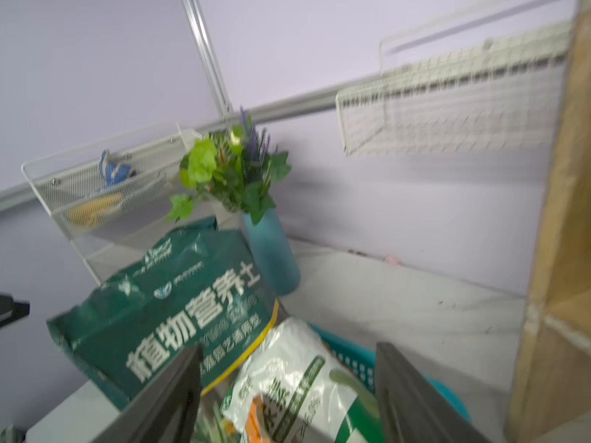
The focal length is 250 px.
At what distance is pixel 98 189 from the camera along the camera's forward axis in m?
0.512

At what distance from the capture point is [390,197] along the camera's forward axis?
0.536 m

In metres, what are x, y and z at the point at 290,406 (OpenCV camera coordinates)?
(-0.006, 0.173, 0.254)

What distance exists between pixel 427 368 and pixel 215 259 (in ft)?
1.204

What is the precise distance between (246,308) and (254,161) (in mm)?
274

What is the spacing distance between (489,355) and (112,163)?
0.771 m

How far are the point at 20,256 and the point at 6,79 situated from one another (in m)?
0.309

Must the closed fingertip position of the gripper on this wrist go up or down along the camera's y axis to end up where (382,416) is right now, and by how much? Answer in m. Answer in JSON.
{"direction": "down", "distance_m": 0.018}

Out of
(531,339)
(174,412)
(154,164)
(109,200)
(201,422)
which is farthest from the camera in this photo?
(154,164)

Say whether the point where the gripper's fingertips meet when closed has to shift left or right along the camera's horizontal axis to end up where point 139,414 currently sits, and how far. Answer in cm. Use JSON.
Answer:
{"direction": "left", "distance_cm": 3.6}

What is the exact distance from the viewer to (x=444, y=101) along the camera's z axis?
0.398 metres

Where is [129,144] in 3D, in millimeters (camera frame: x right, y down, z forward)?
(-399, -171, 572)

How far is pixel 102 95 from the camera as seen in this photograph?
529 millimetres

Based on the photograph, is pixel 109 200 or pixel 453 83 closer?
pixel 453 83

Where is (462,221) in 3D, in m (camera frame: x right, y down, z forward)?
(0.302, -0.001, 0.468)

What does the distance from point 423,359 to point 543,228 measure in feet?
1.005

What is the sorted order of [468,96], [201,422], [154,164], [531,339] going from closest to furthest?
1. [531,339]
2. [201,422]
3. [468,96]
4. [154,164]

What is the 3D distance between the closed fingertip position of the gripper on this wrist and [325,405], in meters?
0.187

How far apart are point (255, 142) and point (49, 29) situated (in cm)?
45.0

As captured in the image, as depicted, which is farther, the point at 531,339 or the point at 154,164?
the point at 154,164

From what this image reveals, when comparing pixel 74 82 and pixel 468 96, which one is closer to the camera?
pixel 468 96

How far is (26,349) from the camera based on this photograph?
1.626 feet

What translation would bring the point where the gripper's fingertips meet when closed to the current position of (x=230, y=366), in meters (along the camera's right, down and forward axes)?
(-0.072, 0.106, 0.190)

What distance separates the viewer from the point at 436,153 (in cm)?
44.4

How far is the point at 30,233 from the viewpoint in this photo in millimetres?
473

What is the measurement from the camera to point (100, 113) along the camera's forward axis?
20.84 inches

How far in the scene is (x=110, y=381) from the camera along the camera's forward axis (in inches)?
9.37
